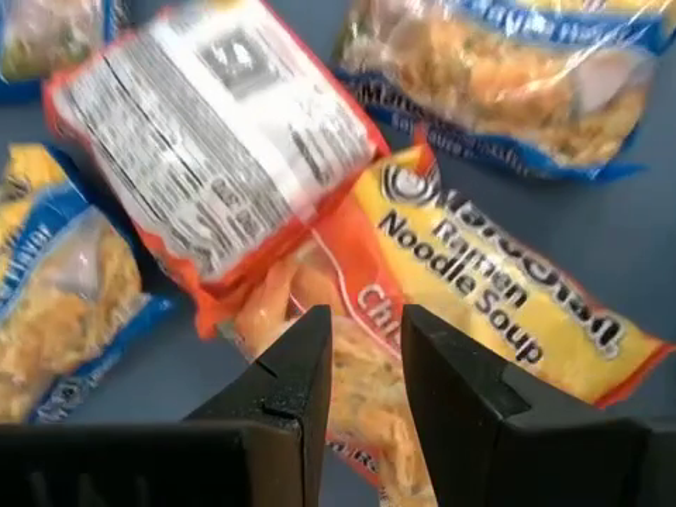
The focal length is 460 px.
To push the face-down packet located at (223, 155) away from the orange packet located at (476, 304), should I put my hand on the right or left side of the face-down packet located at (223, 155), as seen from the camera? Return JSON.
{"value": "right"}
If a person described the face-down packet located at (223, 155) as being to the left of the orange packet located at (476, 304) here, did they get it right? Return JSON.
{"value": "yes"}
